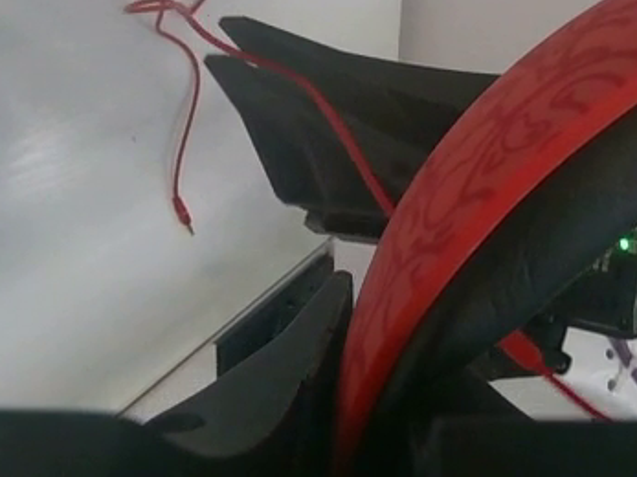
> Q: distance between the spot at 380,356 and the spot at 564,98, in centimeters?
Around 3.5 cm, point to point.
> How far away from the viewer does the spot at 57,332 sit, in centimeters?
Estimated at 46.2 cm.
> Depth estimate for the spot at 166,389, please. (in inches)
Estimated at 22.4 in.
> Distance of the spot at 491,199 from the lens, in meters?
Somewhere near 0.074 m.
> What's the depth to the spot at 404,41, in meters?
0.821 m or so.
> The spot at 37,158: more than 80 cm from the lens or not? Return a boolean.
False
